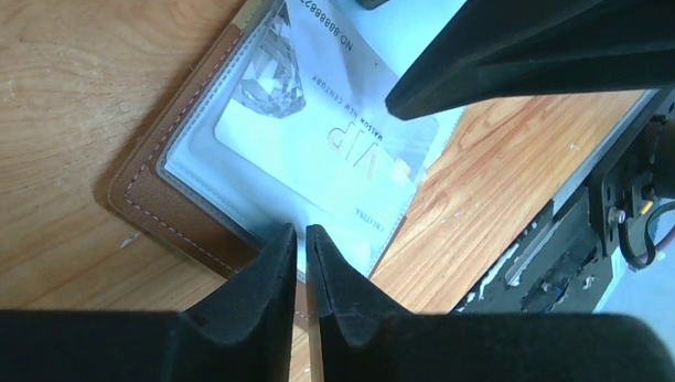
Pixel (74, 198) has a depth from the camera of four inches.
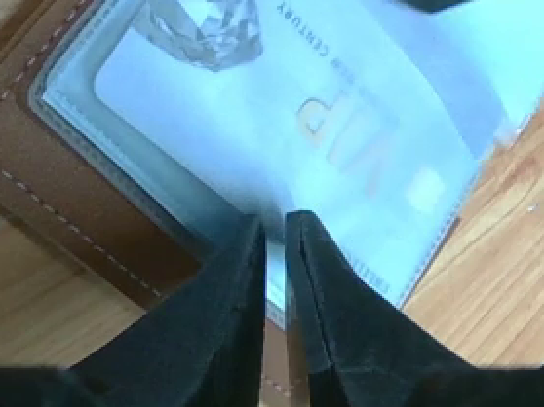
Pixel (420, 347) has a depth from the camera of three inches.
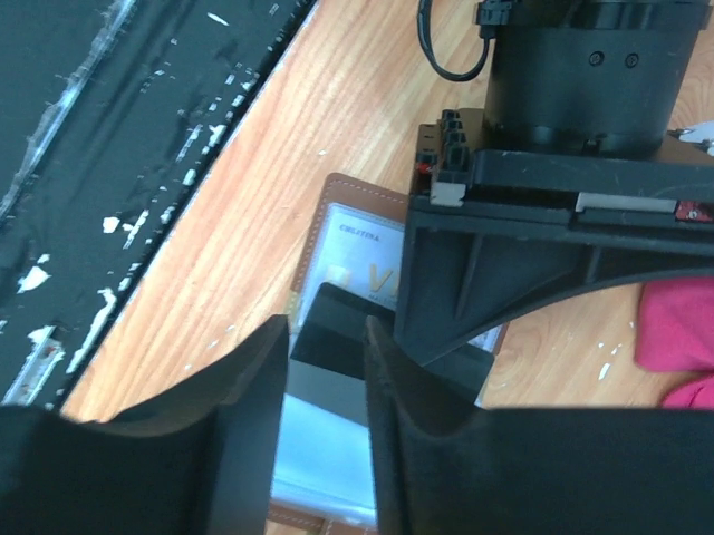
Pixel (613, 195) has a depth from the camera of six inches.
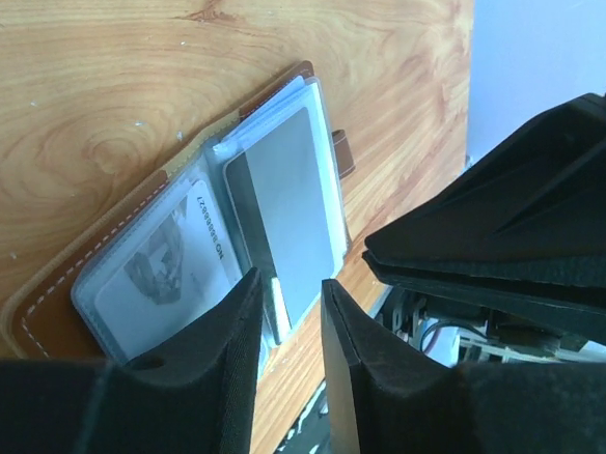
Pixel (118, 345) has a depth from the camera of five inches.
